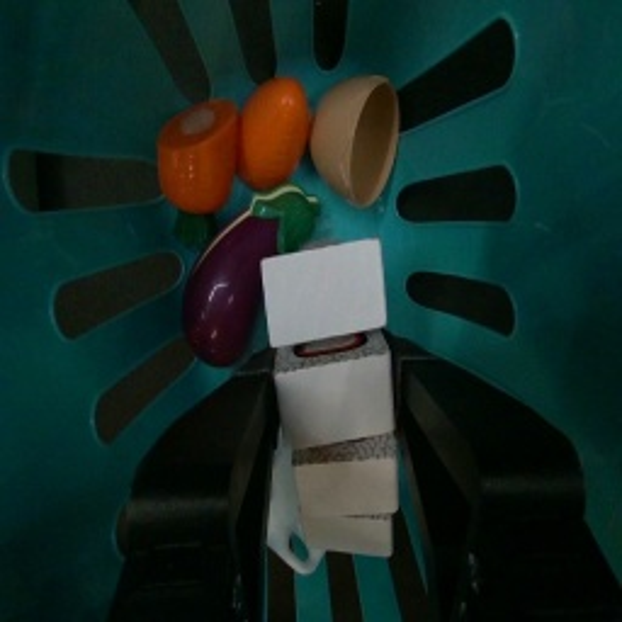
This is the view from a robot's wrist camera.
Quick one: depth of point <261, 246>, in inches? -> Close to 6.4 in.
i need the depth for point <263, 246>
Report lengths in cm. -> Its depth is about 16.4 cm.
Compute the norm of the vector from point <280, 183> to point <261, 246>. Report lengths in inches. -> About 0.9 in, straight-line.
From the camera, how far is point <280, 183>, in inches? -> Maybe 6.7 in.
